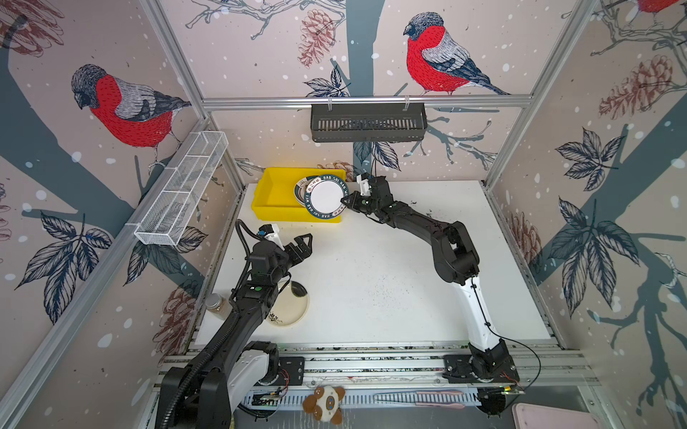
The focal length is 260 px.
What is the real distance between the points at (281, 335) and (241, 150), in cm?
77.3
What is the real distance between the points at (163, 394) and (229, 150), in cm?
94.9
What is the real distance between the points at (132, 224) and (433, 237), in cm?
74.0
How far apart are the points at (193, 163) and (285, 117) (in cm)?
38.1
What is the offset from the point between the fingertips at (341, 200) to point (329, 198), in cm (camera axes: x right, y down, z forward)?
-4.9, -0.6, 2.3
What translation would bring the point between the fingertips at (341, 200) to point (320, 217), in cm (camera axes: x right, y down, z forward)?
-7.8, 6.6, -0.8
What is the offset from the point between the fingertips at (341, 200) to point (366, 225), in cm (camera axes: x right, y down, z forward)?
9.5, 9.3, -8.0
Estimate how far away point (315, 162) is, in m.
1.208
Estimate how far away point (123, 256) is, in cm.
60.2
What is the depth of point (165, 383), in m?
0.401
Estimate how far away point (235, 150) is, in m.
1.147
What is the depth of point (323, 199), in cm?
103.3
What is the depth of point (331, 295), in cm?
89.7
